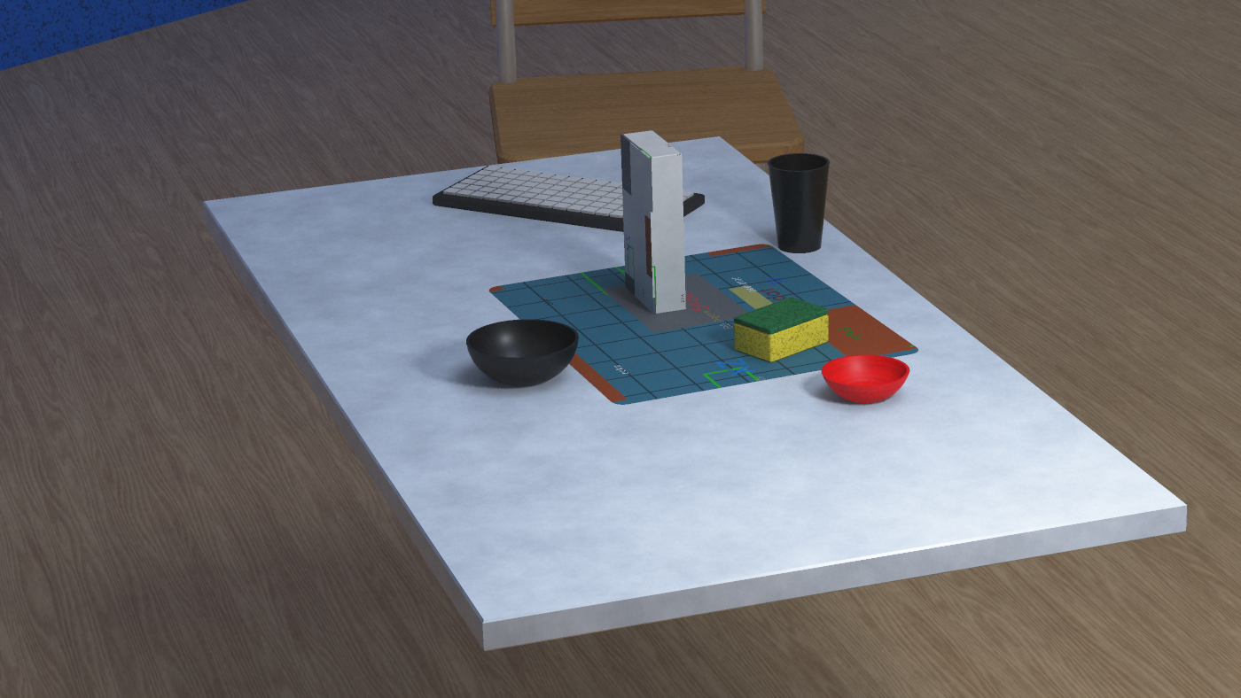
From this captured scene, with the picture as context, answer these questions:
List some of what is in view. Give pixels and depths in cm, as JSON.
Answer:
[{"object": "cup", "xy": [799, 200], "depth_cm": 353.1}, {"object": "box", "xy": [653, 221], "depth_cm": 334.9}]

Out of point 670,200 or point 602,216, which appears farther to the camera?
point 602,216

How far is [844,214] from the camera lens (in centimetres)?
559.5

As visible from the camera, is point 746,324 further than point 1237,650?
No

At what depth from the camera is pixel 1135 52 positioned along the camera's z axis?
21.458ft

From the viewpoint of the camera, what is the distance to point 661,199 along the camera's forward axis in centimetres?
334.4

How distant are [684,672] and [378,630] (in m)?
0.42

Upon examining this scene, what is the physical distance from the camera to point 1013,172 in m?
5.80

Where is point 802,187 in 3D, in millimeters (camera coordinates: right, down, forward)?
(205, -182, 3524)

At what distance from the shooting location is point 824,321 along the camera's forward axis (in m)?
3.27

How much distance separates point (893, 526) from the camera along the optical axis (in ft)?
9.32

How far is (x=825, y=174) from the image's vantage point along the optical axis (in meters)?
3.54

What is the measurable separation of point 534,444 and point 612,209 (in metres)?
0.68

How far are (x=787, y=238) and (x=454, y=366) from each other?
491 mm

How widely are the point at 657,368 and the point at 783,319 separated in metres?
0.14

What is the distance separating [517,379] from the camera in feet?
10.41

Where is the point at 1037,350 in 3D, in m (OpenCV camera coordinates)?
(0.657, 0.002, 4.929)

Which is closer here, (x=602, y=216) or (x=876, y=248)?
(x=602, y=216)
